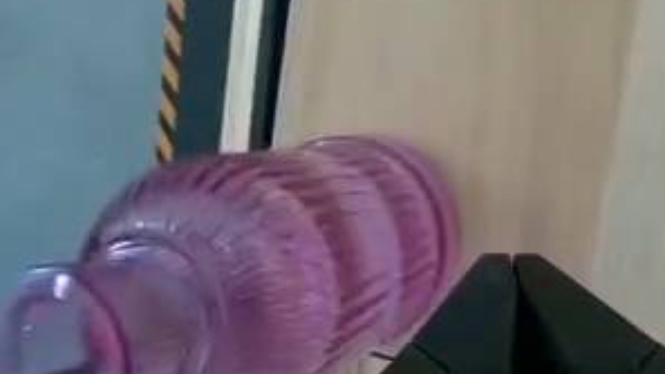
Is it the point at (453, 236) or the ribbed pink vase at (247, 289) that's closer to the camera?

ribbed pink vase at (247, 289)

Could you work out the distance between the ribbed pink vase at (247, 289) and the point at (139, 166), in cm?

130.4

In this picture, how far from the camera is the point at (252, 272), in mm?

143

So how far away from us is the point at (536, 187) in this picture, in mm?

211

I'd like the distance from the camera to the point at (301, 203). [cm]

15.7

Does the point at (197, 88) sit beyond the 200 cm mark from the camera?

no

